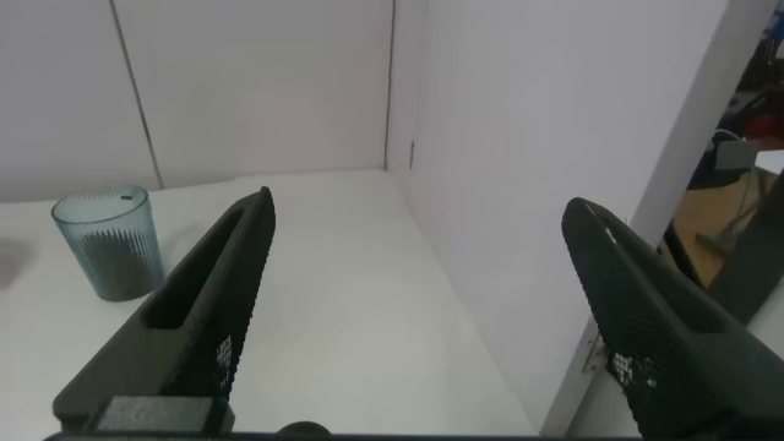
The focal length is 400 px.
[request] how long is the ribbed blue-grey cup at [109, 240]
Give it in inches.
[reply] It's 5.0 inches long.
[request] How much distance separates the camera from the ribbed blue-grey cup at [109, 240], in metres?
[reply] I'd say 0.410 metres.
